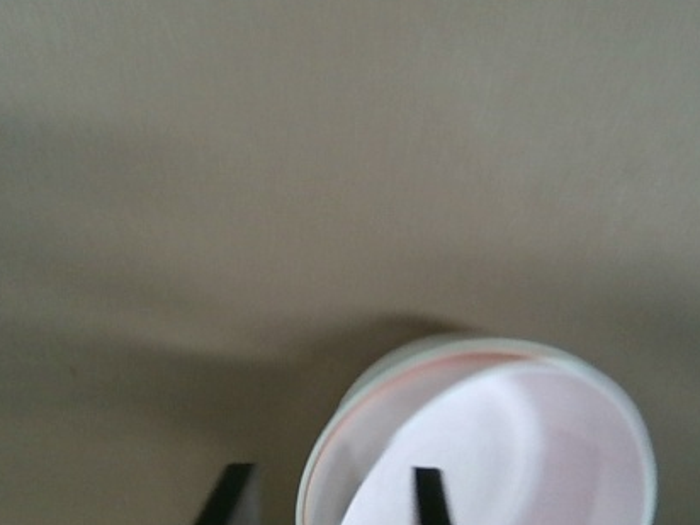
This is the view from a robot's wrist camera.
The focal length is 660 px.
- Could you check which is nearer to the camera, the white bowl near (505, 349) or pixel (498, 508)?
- The white bowl near (505, 349)
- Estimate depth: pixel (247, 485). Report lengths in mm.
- Approx. 153 mm
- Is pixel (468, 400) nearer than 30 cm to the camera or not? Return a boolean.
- True
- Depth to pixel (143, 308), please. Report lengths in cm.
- Approx. 23.3 cm
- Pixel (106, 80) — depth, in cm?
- Approx. 21.9 cm
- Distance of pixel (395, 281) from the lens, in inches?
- Approx. 9.3 in
